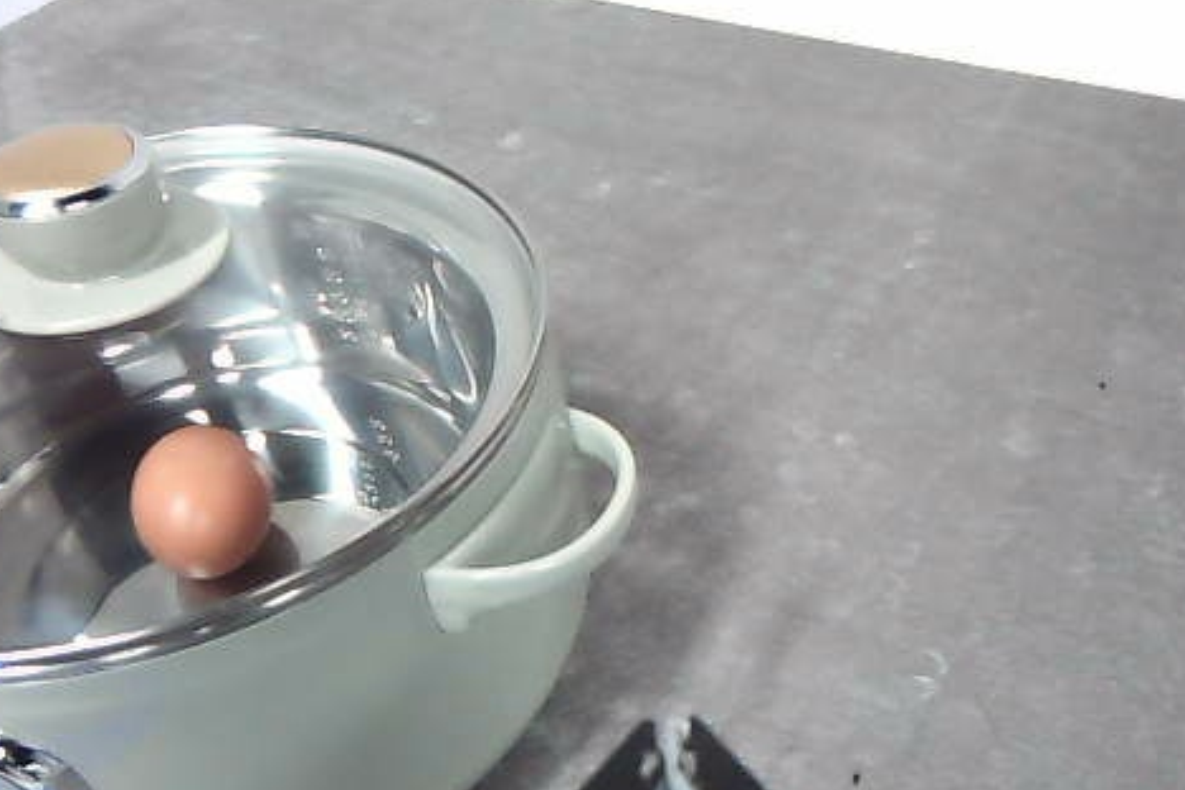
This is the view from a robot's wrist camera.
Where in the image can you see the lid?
300,305

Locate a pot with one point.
325,735

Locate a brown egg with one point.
203,497

